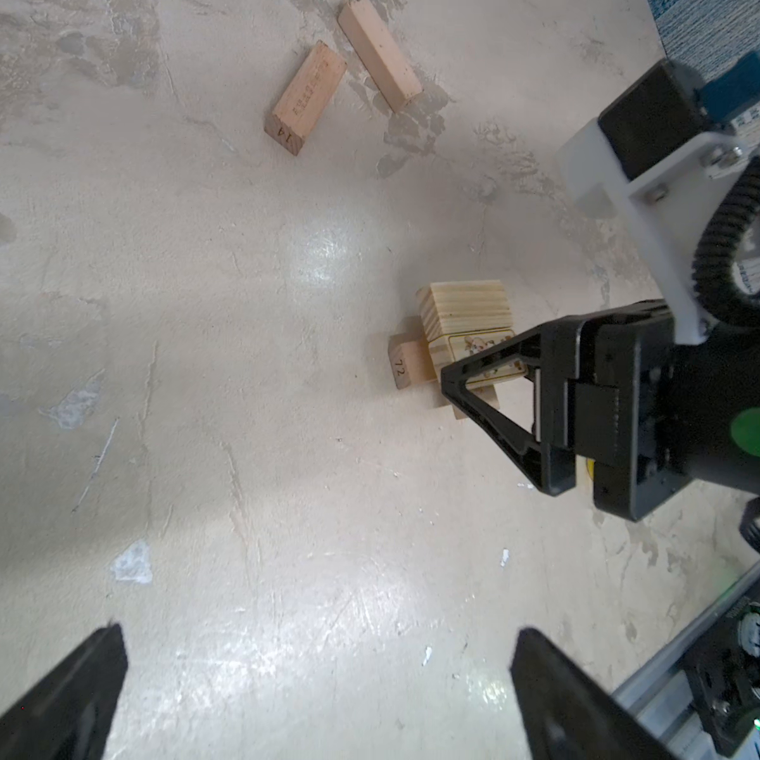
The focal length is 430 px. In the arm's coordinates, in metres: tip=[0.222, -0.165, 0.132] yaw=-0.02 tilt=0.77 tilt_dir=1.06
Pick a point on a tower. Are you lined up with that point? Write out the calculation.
Tower: pixel (468, 310)
Where the gripper would land if lowered straight down: (205, 530)
Error right in the picture ≈ 0.139 m
Error up in the picture ≈ 0.110 m
Picture right, in the arm's axes = (cos(yaw), sin(yaw)) = (cos(-0.02), sin(-0.02)) = (1.000, -0.020)
Picture up, in the arm's axes = (-sin(yaw), cos(yaw)) = (0.020, 1.000)
Move = error right · picture right + error up · picture up = 0.139 · (1.000, -0.020) + 0.110 · (0.020, 1.000) = (0.141, 0.107) m
New position = tip + move = (0.222, -0.165) + (0.141, 0.107) = (0.363, -0.058) m
Distance to move = √(0.141² + 0.107²) = 0.177 m
Lined up (within 0.02 m)? 0.177 ≥ 0.02, so no
